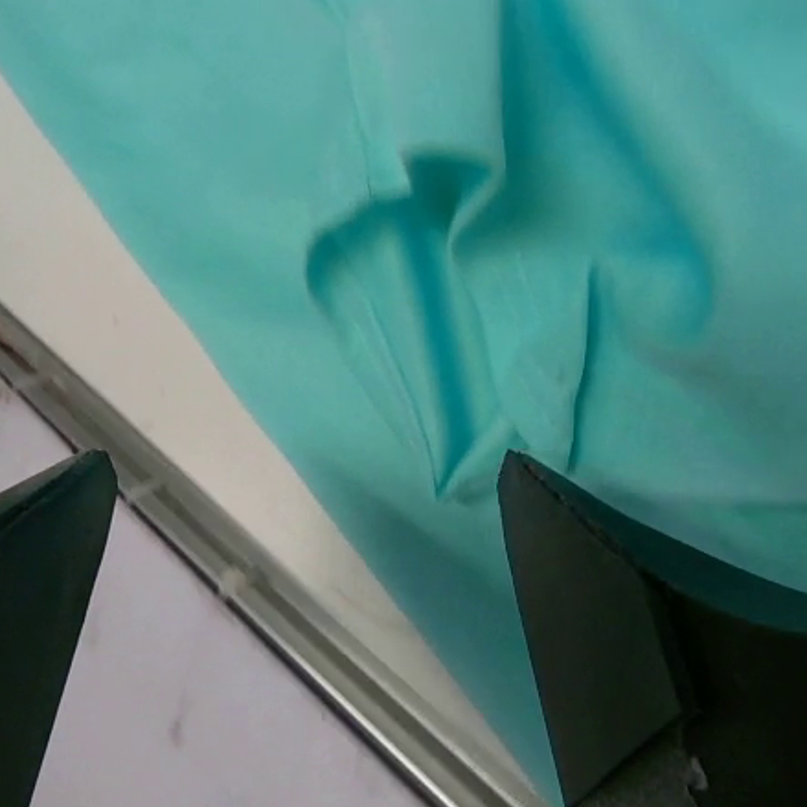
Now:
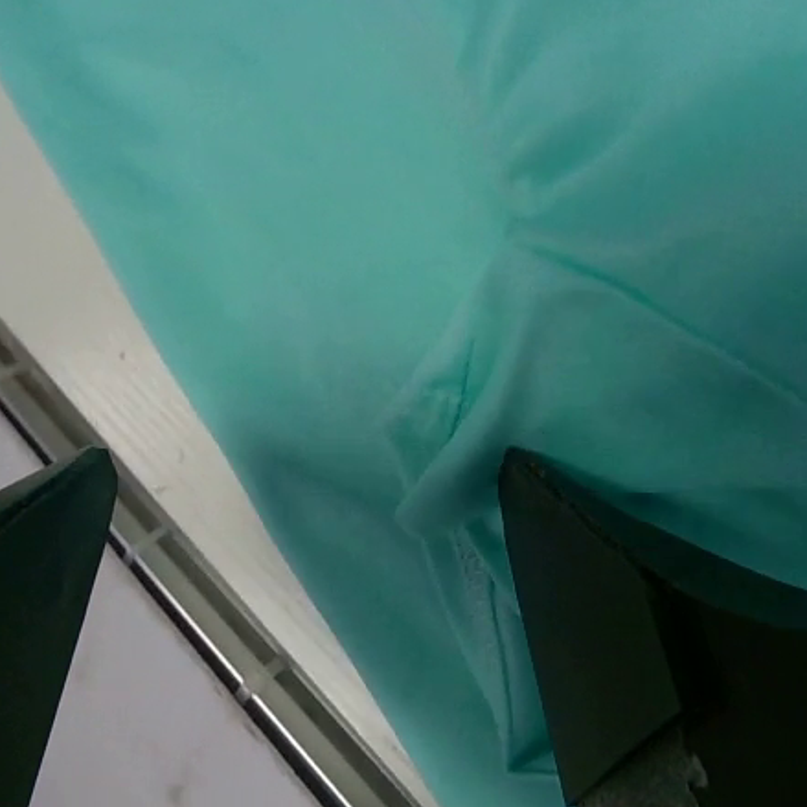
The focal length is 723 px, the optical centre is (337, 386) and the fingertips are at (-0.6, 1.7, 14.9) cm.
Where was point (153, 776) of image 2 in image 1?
[156, 720]
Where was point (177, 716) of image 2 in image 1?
[172, 639]
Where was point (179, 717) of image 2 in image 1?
[174, 640]
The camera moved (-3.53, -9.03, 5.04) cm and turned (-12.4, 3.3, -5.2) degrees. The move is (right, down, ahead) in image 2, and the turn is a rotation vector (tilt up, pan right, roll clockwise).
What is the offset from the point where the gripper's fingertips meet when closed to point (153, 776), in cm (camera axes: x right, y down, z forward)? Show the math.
Same point in image 1: (156, 720)
Lens distortion: small
With the camera's turn undone = (156, 720) rotated by (12.4, -3.3, 5.2) degrees = (104, 531)
Disparity in y = 531 - 776 = -245 px
Pixels from centre = 531 - 386 = 145 px
Depth = (focal length × move down - pixels from centre × move ahead) / disparity = (723 × (-9.03) - 145 × 5.04) / (-245) = (-6528.69 - 730.8) / (-245) = -7259.49 / (-245) = 29.6 cm
Right of the camera ≈ -7.6 cm
Down from the camera ≈ 16.2 cm
Offset = (right, down, depth) - fingertips = (-7.6, 16.2, 29.6) - (-0.6, 1.7, 14.9) = (-7.0, 14.5, 14.7) cm
Between the fingers? no
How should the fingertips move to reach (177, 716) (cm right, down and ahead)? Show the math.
Same point in image 1: (172, 639)
Lens distortion: small
With the camera's turn undone = (172, 639) rotated by (12.4, -3.3, 5.2) degrees = (122, 459)
Disparity in y = 459 - 716 = -257 px
Pixels from centre = 459 - 386 = 73 px
Depth = (focal length × move down - pixels from centre × move ahead) / disparity = (723 × (-9.03) - 73 × 5.04) / (-257) = (-6528.69 - 367.92) / (-257) = -6896.61 / (-257) = 26.8 cm
Right of the camera ≈ -6.0 cm
Down from the camera ≈ 12.4 cm
Offset = (right, down, depth) - fingertips = (-6.0, 12.4, 26.8) - (-0.6, 1.7, 14.9) = (-5.4, 10.7, 11.9) cm
Between the fingers? no
